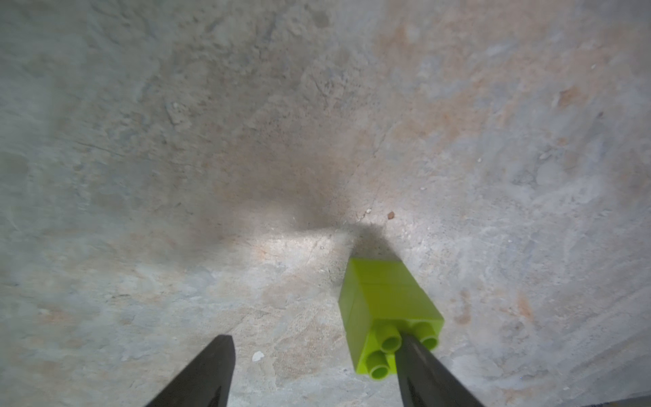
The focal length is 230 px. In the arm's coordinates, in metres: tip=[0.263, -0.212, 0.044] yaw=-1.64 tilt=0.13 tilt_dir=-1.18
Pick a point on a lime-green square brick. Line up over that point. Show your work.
Lime-green square brick: at (385, 306)
Going straight down, the gripper lands at: (310, 289)
Gap right in the image ≈ 0.028 m
Gap up in the image ≈ 0.016 m (measured in the arm's xy plane; from this camera angle, the point appears below the landing spot)
Image right, in the arm's axes = (cos(yaw), sin(yaw)) = (cos(-1.64), sin(-1.64)) = (-0.069, -0.998)
Image up, in the arm's axes = (-sin(yaw), cos(yaw)) = (0.998, -0.069)
Move = gap right × image right + gap up × image up = 0.028 × (-0.069, -0.998) + 0.016 × (0.998, -0.069) = (0.014, -0.029) m
New position = tip + move = (0.263, -0.212) + (0.014, -0.029) = (0.277, -0.241) m
Length of the move = √(0.014² + (-0.029)²) = 0.032 m
Lined up before moving (within 0.02 m)? 0.032 ≥ 0.02, so no
